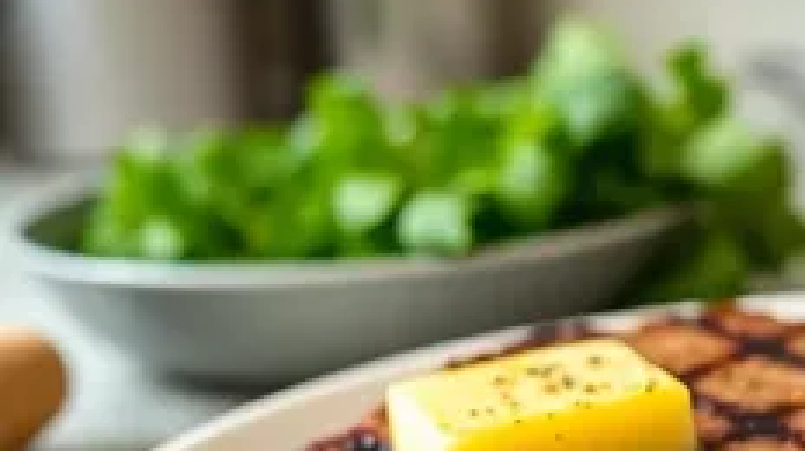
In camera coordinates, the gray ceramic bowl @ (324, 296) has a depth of 70 centimeters.
